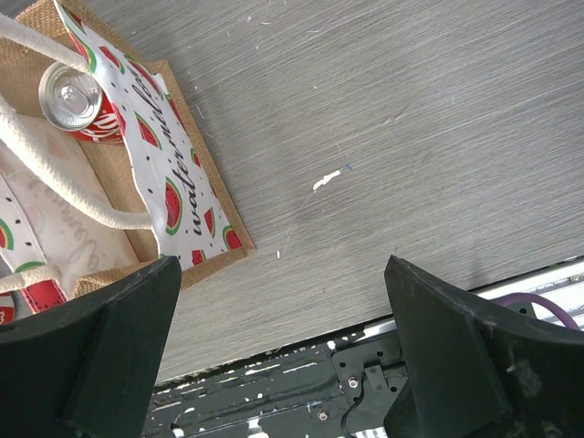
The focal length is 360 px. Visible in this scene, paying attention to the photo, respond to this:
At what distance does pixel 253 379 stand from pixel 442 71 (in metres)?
0.370

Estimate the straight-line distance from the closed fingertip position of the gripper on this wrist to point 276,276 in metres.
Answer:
0.234

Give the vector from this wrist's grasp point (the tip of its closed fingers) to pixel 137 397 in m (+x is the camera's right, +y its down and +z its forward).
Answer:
(-0.044, 0.035, -0.041)

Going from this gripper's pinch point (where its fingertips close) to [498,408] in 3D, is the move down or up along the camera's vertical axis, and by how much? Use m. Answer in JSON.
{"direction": "down", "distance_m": 0.019}

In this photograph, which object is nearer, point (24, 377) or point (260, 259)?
point (24, 377)

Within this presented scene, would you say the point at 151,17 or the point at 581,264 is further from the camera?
the point at 151,17

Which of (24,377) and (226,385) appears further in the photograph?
(226,385)

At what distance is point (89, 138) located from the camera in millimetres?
288

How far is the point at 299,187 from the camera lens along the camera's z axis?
0.366 meters

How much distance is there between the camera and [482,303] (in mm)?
94

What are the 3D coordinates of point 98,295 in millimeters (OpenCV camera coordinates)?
(-53, 20, 100)

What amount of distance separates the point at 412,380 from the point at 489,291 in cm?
27.5

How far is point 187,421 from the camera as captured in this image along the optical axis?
1.364 ft

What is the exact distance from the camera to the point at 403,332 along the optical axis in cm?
12.8

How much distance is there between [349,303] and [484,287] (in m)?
0.134

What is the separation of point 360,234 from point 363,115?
0.382ft

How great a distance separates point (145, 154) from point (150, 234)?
0.172m

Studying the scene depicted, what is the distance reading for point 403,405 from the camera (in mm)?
255

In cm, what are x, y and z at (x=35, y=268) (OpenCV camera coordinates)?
(-19.3, 3.5, 27.1)

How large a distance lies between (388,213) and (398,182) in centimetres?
3.2

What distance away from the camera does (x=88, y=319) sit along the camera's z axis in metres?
0.083

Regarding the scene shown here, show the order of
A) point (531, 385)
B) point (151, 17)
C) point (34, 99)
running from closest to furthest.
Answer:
point (531, 385) → point (34, 99) → point (151, 17)

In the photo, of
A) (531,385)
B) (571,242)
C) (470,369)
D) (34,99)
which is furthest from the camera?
(571,242)

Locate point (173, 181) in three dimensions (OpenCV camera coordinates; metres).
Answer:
(-0.086, -0.032, 0.273)

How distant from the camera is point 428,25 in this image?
0.330m

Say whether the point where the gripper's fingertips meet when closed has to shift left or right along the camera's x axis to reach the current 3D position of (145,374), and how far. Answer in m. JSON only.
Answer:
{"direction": "left", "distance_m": 0.043}

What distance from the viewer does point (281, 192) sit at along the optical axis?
1.213 ft
